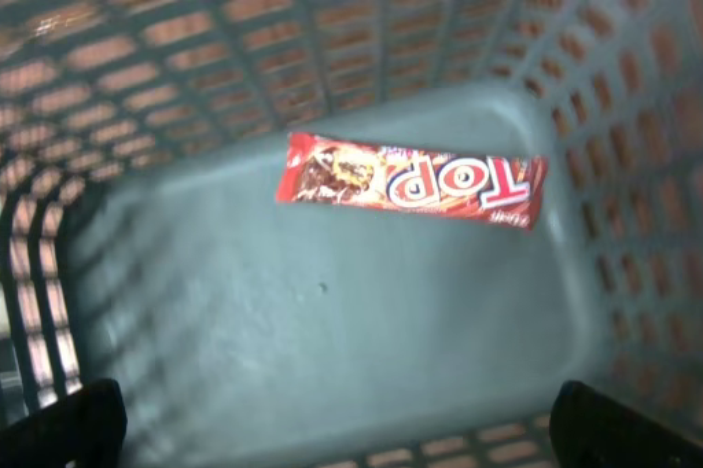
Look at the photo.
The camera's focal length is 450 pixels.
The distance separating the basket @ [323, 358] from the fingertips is 22.5 cm.
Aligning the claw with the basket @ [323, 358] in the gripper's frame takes 0.7 cm to the left and 13.7 cm down.
